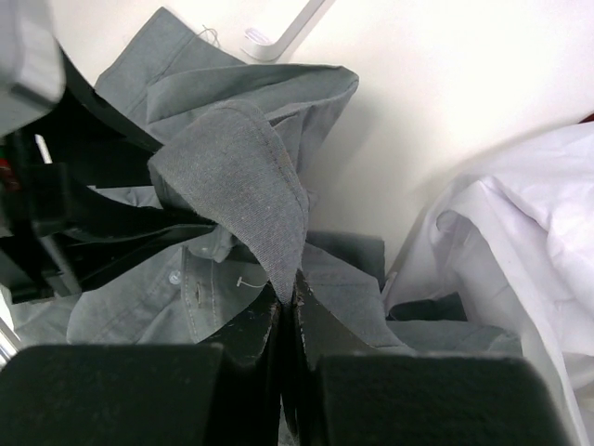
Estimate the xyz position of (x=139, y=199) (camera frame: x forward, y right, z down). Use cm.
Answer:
(31.1, -13.5, -2.3)

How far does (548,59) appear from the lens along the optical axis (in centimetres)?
31.0

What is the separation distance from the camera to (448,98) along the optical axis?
0.321 meters

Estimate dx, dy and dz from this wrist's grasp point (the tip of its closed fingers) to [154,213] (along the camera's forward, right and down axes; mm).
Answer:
(26, -65, -26)

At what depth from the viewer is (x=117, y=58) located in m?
0.372

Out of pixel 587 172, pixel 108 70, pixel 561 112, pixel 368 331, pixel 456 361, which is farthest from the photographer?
pixel 108 70

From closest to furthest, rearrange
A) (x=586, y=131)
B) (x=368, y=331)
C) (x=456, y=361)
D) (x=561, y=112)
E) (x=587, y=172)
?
(x=456, y=361) → (x=368, y=331) → (x=587, y=172) → (x=586, y=131) → (x=561, y=112)

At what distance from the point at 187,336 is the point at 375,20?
32.0cm

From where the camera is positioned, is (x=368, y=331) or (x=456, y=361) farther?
(x=368, y=331)

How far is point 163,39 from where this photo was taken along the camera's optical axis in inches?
14.28

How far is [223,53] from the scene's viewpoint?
35.4 cm

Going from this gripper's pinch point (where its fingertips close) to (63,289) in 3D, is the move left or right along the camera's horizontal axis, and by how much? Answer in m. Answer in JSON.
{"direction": "left", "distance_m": 0.105}

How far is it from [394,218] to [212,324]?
17.8cm

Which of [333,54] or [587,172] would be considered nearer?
[587,172]

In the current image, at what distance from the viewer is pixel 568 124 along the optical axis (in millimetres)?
305

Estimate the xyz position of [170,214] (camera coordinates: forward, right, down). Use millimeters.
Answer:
(185, -65, -6)

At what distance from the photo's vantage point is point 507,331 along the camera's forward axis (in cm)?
23.1

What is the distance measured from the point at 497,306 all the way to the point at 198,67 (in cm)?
33.1

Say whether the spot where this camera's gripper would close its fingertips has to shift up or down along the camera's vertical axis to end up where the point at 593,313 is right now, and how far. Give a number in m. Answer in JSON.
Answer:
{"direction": "down", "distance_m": 0.031}

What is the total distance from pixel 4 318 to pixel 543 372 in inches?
18.64

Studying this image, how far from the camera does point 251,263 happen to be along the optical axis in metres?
0.266

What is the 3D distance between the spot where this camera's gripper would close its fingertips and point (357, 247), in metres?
0.181

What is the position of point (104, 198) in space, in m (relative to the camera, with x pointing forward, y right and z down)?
(0.143, -0.076, -0.011)

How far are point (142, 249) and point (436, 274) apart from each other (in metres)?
0.222

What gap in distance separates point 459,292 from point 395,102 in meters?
0.174

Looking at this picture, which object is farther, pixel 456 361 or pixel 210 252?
pixel 210 252

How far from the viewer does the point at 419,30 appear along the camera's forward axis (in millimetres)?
328
